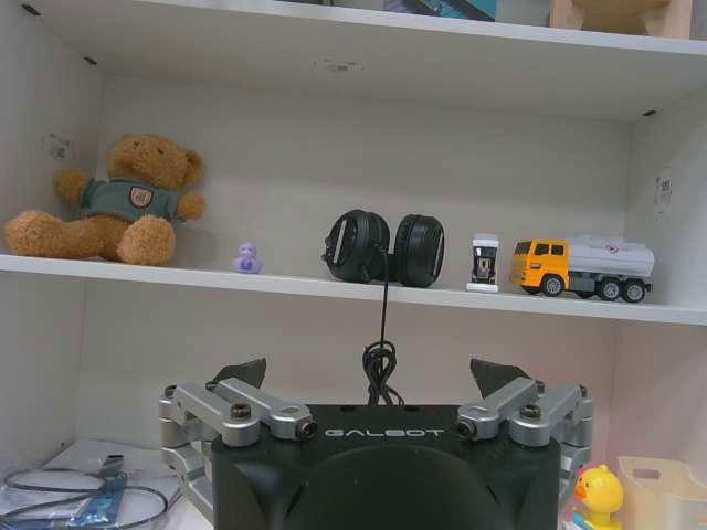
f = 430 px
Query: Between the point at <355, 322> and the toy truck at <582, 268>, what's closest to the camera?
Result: the toy truck at <582, 268>
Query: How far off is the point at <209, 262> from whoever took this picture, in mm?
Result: 760 millimeters
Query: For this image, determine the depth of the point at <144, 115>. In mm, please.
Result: 757 millimeters
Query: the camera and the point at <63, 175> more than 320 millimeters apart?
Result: yes
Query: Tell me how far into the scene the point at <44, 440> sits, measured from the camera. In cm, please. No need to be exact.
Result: 68 centimeters
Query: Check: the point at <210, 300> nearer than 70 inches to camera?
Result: yes
